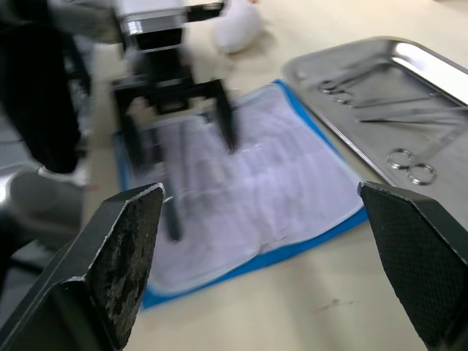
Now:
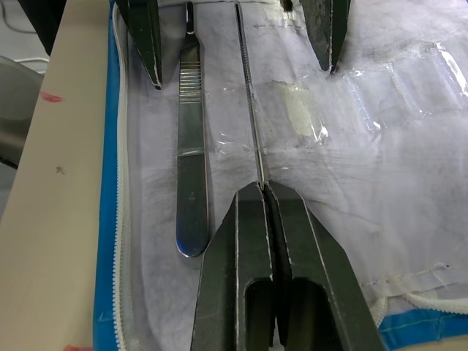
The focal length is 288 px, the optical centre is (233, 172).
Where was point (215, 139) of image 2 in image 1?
[177, 191]
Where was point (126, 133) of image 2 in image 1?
hidden
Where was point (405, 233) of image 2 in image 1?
[268, 217]
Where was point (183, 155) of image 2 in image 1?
[163, 200]
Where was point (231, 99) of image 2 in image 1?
[183, 172]
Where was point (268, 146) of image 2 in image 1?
[202, 190]
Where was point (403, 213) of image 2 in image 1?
[267, 209]
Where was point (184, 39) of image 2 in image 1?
[153, 147]
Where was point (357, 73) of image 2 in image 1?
[243, 150]
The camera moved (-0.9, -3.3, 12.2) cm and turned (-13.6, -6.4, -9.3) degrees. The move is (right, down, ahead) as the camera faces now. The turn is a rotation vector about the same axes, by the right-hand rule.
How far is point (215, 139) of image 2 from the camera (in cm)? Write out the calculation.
In image 1: (177, 191)
Lens distortion: small
Without the rotation = (177, 191) rotated by (13.6, 6.4, 9.3) degrees = (212, 116)
Shift in y = 116 − 139 = -23 px
Pixels from centre = 116 − 172 = -56 px
Depth = (focal length × move down − pixels from centre × move ahead) / shift = (288 × (-3.3) − (-56) × 12.2) / (-23) = (-950.4 − (-683.2)) / (-23) = -267.2 / (-23) = 11.6 cm
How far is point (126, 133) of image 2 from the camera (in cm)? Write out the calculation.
In image 1: hidden, so can't triangulate
Depth by eye ≈ 11.1 cm
